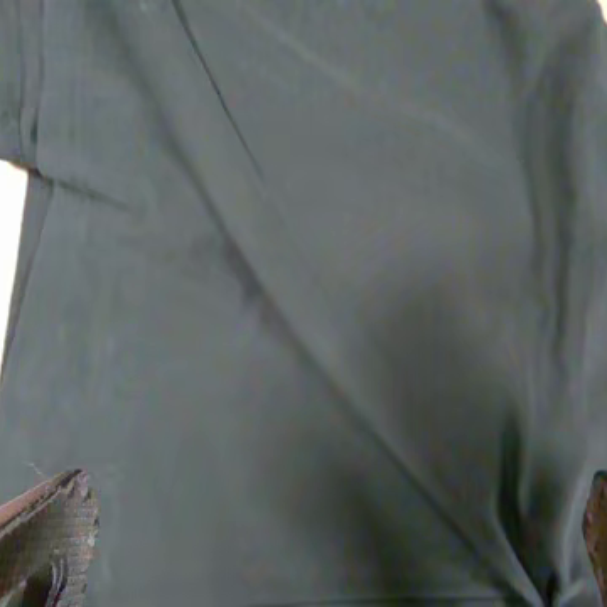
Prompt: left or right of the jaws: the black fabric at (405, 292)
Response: That's right.

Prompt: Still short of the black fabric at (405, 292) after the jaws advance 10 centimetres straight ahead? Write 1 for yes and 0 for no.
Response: 1

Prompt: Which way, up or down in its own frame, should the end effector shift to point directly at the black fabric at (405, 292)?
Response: Move down.

